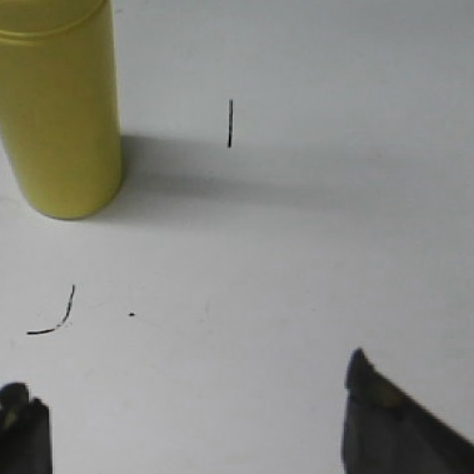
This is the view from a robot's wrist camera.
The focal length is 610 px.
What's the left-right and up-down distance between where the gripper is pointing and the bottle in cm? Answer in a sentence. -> Translate 5.7 cm left and 7.0 cm up.
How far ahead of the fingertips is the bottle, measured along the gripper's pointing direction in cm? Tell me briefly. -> Estimated 14.5 cm.
